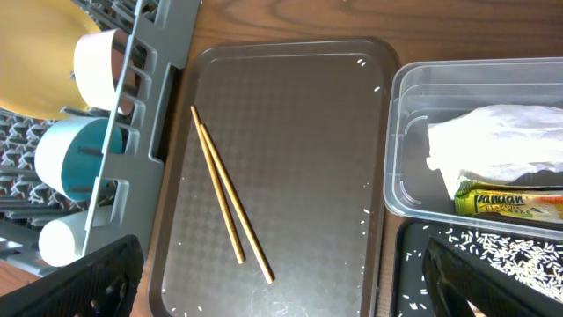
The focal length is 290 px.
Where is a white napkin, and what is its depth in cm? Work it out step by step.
Position in the image: (499, 143)
Edge pixels: (487, 107), (506, 182)
Size in the image = sqrt((506 - 487)**2 + (182 - 107)**2) = 77 px
Actual size ~ 7.5 cm
Distance = focal length * actual size / size in the image = 290 * 7.5 / 77 = 28.2 cm
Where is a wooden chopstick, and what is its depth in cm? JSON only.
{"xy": [231, 229], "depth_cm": 38.1}
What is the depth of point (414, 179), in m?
0.316
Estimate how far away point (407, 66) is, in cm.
27.6
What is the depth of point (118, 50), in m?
0.357
